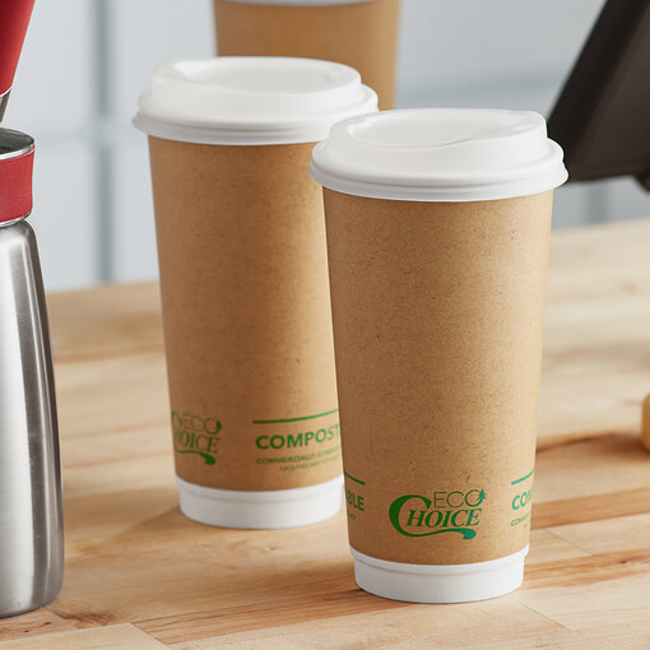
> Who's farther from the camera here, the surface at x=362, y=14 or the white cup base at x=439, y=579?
the surface at x=362, y=14
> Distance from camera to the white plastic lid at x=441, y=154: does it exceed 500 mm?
yes
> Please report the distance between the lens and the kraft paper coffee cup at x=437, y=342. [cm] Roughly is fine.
approximately 78 cm
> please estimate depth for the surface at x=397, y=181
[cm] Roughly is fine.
approximately 76 cm
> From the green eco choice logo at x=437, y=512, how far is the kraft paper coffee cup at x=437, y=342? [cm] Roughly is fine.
approximately 7 cm
